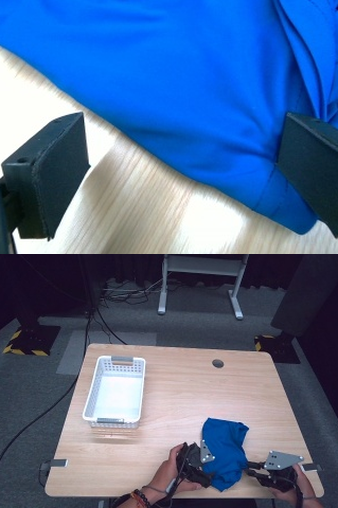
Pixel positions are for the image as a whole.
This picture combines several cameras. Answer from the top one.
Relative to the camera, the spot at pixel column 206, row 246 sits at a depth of 9.4 centimeters.
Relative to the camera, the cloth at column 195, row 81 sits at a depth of 10.1 centimeters.
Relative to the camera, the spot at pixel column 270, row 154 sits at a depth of 9.4 centimeters.
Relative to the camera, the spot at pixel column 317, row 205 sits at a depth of 7.7 centimeters.
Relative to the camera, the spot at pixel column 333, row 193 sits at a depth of 7.0 centimeters.
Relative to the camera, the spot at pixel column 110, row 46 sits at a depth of 10.9 centimeters.
